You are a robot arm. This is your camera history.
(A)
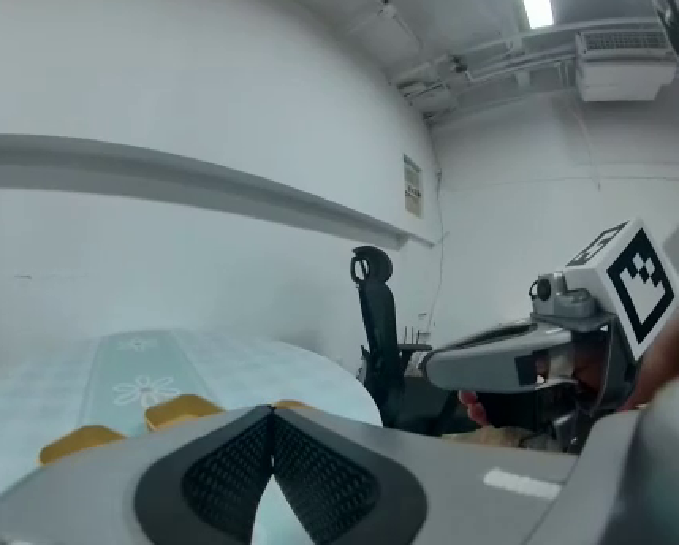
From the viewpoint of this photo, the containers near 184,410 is 33.0 cm away.
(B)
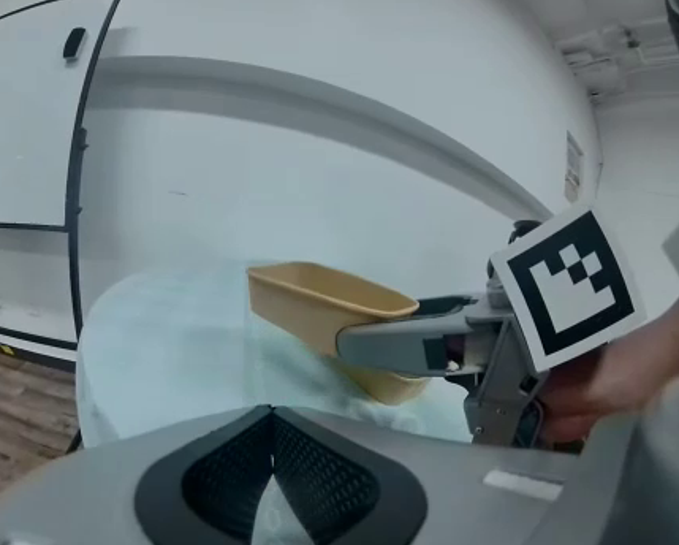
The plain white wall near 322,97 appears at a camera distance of 91.7 cm.
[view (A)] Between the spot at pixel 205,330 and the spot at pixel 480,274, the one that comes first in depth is the spot at pixel 205,330.
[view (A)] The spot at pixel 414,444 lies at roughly 6.7 cm from the camera.
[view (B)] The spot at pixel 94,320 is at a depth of 24.3 cm.
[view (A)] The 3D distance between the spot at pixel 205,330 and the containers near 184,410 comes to 75.3 cm.
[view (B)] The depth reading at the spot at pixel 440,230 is 134.3 cm.
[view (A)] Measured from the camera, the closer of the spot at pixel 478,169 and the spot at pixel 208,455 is the spot at pixel 208,455.
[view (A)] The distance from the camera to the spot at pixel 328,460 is 6.3 cm.
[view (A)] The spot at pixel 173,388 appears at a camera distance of 41.7 cm.
